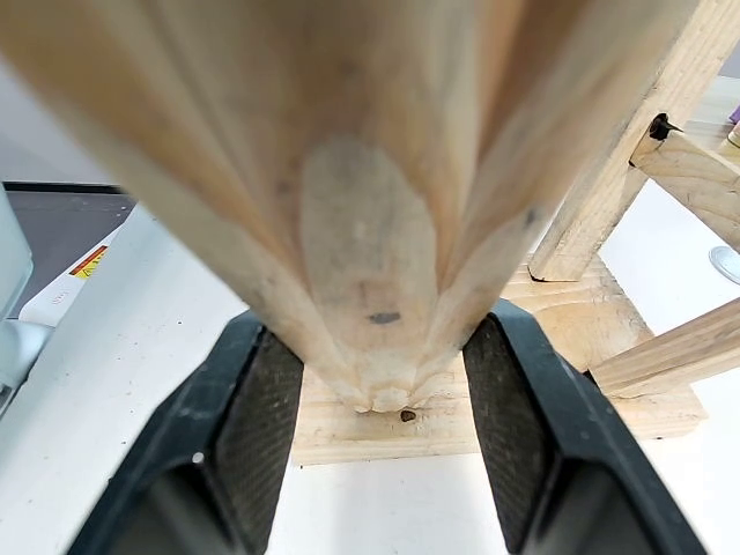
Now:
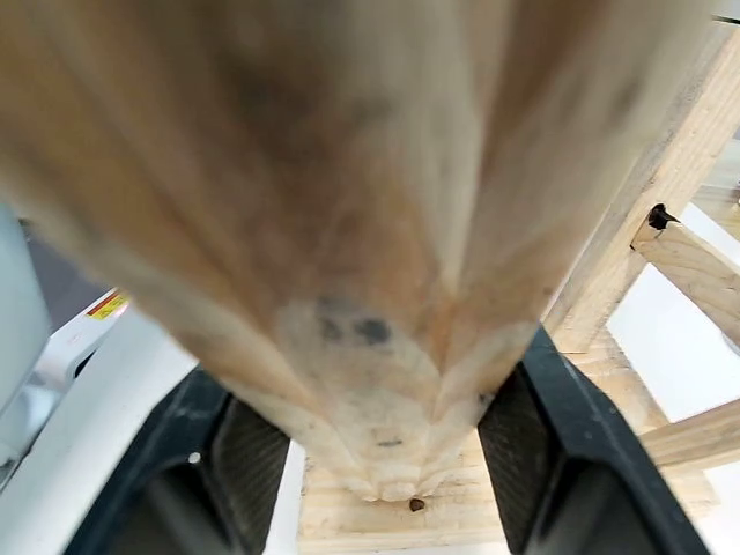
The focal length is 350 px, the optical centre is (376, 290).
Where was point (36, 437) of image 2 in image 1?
[31, 367]
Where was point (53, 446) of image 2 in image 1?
[50, 374]
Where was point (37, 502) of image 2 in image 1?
[37, 426]
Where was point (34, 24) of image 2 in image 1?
out of view
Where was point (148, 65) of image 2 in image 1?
out of view
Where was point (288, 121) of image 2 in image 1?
out of view
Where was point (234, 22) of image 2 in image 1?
out of view
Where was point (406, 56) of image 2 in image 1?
out of view
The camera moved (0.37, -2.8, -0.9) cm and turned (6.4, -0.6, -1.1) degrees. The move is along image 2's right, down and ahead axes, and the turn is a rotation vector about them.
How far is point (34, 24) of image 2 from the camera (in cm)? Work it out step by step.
In image 1: out of view, so can't triangulate
Depth ≈ 2.6 cm
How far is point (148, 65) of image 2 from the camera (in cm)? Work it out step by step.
In image 1: out of view, so can't triangulate
Depth ≈ 2.9 cm
